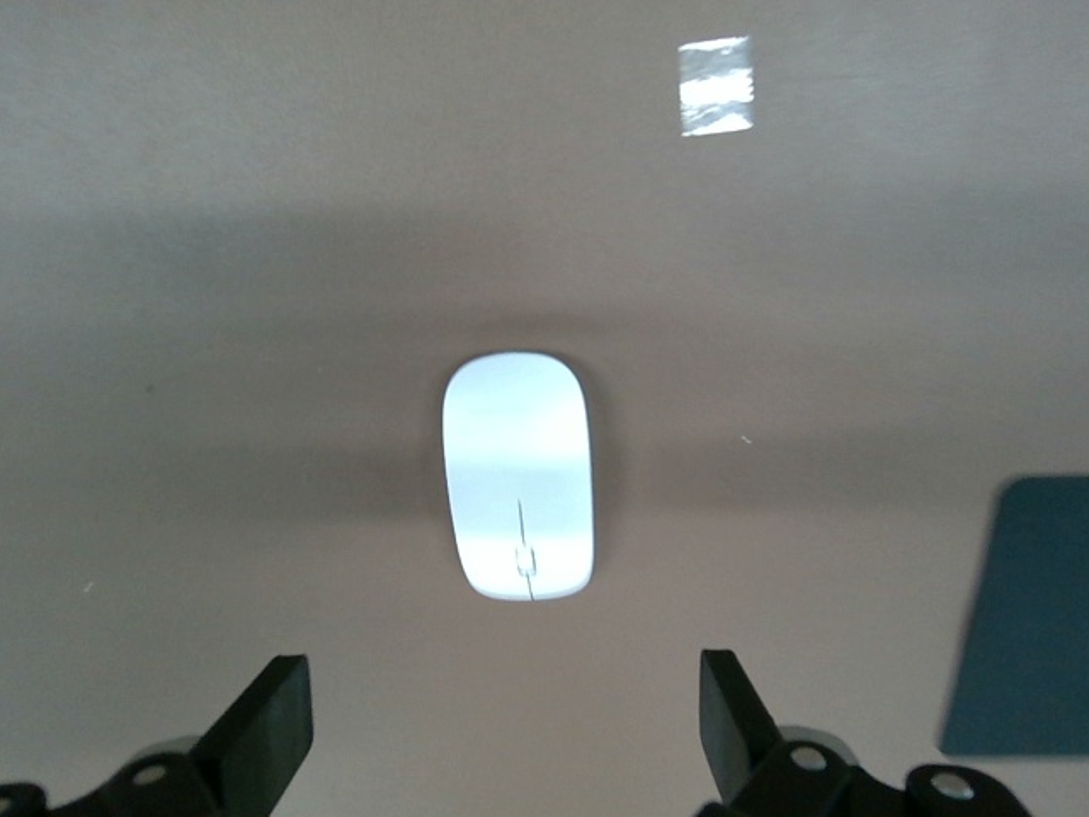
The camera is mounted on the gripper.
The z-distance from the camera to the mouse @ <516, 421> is 0.266 meters.
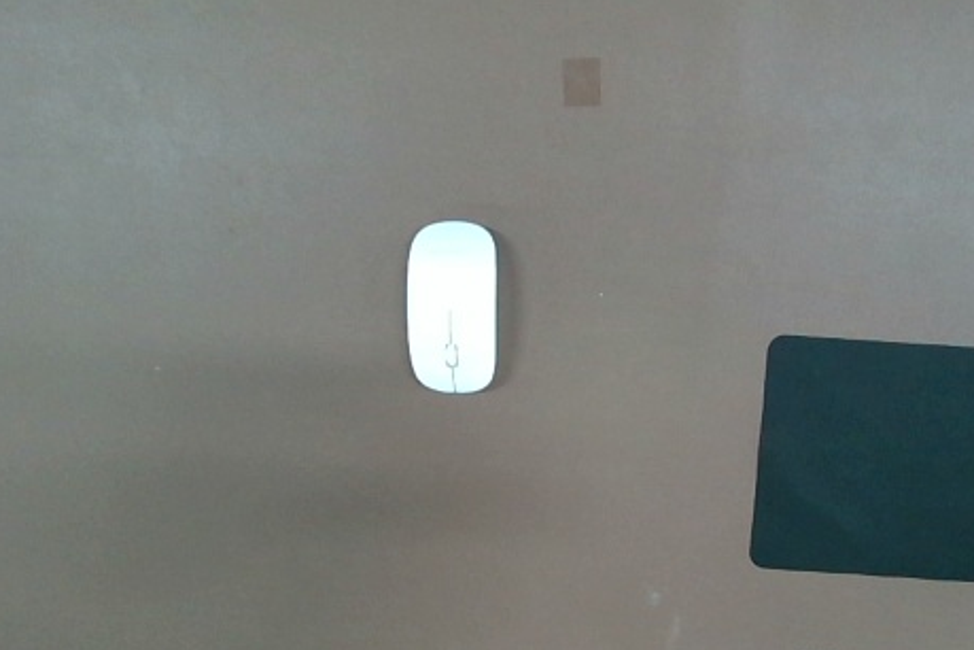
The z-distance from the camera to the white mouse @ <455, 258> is 0.536 meters.
